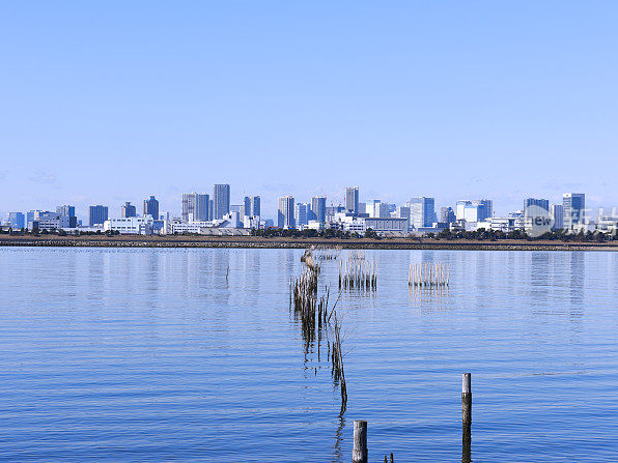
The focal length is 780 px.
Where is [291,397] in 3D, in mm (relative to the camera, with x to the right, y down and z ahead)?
(-506, 4956, 23342)

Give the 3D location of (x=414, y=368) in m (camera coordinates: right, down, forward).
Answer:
(3.76, 4.89, 27.74)

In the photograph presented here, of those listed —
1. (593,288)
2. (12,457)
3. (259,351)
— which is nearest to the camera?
(12,457)

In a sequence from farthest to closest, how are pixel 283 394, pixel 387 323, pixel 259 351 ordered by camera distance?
1. pixel 387 323
2. pixel 259 351
3. pixel 283 394

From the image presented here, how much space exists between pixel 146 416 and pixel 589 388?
1378 centimetres

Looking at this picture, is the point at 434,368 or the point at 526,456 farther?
the point at 434,368

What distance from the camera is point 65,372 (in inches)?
1050

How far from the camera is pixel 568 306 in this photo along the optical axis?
171 feet

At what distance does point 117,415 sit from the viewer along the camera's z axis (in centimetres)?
2073

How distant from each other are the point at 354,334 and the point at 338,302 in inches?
633

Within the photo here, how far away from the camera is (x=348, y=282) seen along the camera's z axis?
6948 centimetres

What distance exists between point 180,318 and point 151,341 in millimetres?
9146

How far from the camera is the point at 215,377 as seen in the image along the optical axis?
26.0 m

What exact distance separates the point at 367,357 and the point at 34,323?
61.2 feet

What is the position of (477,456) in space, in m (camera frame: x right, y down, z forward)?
(3.81, 5.09, 17.52)

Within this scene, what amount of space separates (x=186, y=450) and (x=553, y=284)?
6288 centimetres

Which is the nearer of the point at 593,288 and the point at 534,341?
the point at 534,341

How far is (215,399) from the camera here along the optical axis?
2266 centimetres

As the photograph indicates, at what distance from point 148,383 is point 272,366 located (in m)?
5.21

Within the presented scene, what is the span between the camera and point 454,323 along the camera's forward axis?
41.4 metres

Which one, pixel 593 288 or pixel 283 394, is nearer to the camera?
pixel 283 394

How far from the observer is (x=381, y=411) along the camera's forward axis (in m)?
21.3

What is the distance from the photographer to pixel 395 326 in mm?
39960
